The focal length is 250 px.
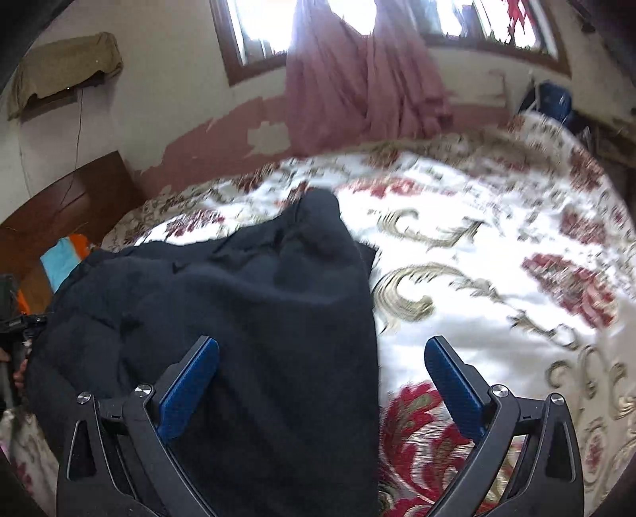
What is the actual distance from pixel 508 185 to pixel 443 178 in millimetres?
243

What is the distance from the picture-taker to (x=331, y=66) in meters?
0.697

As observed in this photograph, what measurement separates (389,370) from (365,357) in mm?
23

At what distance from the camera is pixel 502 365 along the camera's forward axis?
100mm

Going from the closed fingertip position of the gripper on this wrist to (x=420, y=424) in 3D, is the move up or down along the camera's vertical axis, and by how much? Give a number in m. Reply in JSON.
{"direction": "down", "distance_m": 0.038}

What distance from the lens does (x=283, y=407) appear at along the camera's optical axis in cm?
9.5

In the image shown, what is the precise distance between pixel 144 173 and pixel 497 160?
1.774 meters

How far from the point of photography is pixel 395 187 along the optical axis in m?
0.311

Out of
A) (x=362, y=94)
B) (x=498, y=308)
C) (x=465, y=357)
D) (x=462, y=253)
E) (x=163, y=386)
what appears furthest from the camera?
(x=362, y=94)

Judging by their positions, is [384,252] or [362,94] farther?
[362,94]

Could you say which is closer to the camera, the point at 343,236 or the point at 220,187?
the point at 343,236

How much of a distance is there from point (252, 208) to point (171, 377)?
0.527 metres

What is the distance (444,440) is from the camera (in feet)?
0.271

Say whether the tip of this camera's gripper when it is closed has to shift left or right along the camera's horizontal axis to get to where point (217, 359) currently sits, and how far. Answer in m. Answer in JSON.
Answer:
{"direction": "left", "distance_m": 0.052}

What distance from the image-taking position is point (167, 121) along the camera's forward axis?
3.116 feet

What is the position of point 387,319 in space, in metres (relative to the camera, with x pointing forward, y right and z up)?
(0.147, 0.042, -0.031)

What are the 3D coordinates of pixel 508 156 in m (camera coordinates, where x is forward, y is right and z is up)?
(0.569, 0.627, 0.375)

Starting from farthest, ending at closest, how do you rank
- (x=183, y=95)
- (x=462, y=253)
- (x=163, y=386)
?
(x=183, y=95), (x=462, y=253), (x=163, y=386)

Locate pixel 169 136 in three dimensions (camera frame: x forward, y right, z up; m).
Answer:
(1.003, -0.825, 0.726)

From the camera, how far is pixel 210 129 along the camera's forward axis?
977 millimetres

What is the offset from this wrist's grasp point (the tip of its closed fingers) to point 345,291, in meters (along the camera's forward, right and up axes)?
(0.006, 0.013, 0.024)

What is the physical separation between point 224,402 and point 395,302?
0.119 meters

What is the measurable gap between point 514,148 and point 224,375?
37.38 inches

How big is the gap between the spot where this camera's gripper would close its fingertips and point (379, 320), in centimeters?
4.0

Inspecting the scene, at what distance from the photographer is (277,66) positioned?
77.0cm

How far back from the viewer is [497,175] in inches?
19.48
